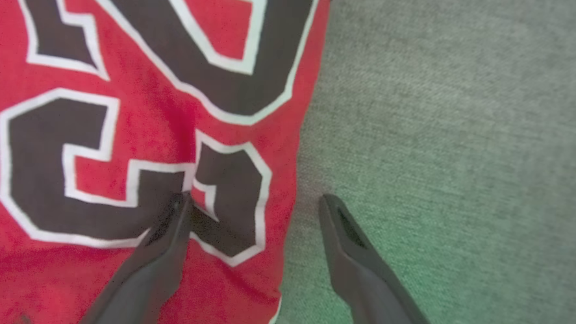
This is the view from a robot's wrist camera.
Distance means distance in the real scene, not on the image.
- how far apart pixel [349, 8] and pixel [357, 299]
Use a full sentence.
- The straight-line distance between pixel [349, 8] and pixel [357, 299] is 8.5 cm.
- quick q: pixel [365, 308] under 20 cm from the cam? True or false?
- True.
- does pixel [349, 8] sit further than 6 cm away from the lens
True or false?
- True.
